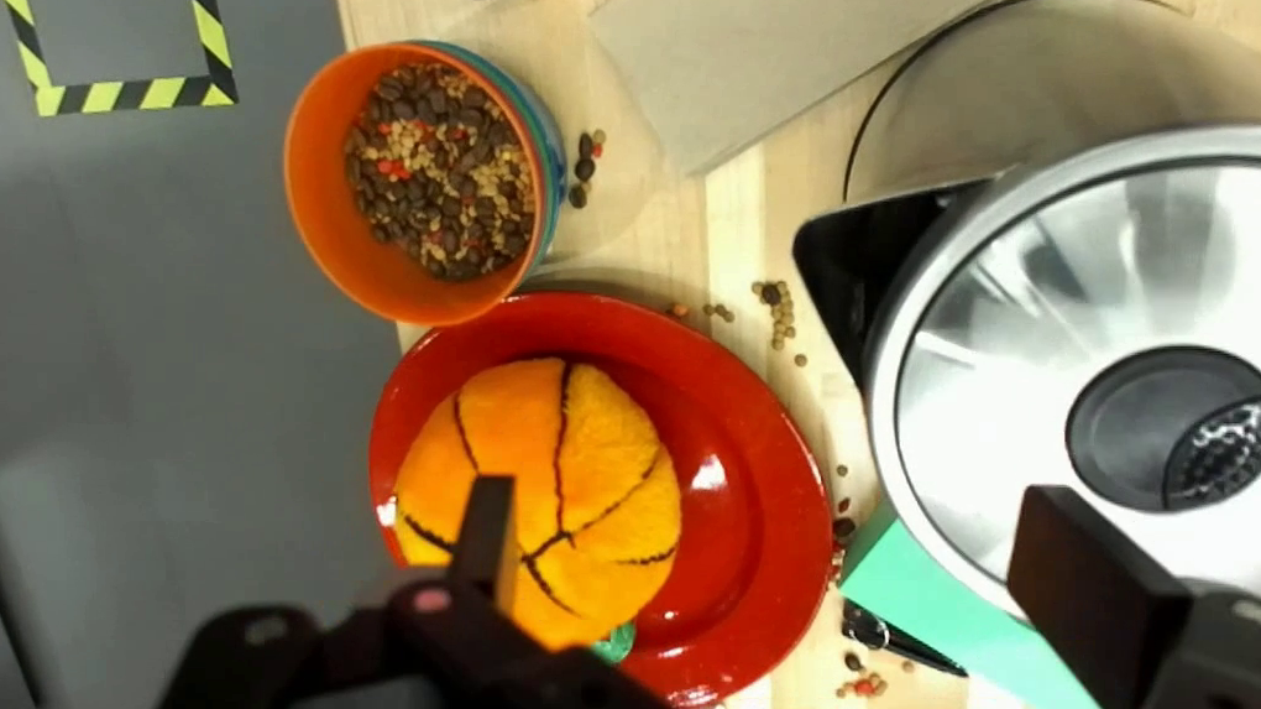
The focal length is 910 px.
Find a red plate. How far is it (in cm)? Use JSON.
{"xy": [725, 620], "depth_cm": 49.4}
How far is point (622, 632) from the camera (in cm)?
50.0
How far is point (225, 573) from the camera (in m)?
2.030
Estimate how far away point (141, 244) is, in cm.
173.2
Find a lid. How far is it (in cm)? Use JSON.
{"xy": [1130, 348], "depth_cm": 17.9}
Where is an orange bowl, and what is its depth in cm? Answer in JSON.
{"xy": [367, 265], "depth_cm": 42.7}
